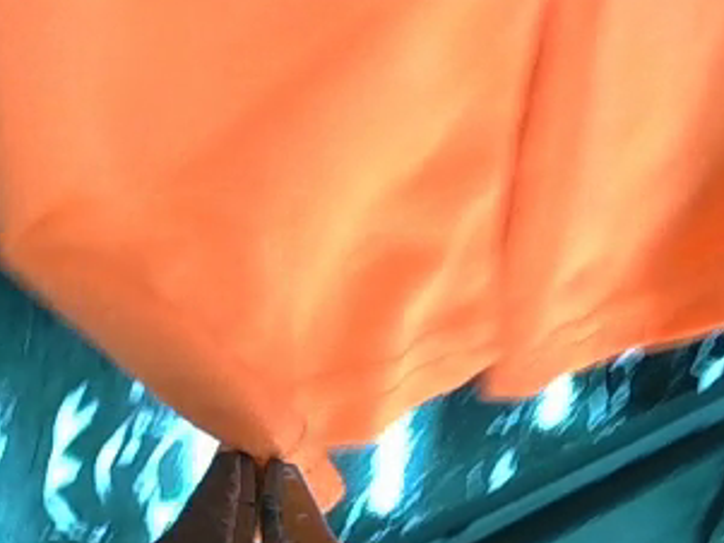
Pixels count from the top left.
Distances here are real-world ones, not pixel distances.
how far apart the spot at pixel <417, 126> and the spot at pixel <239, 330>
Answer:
Around 5.3cm, point to point.
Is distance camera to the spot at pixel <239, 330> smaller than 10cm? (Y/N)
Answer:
N.
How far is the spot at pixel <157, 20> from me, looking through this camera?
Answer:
14.4cm.
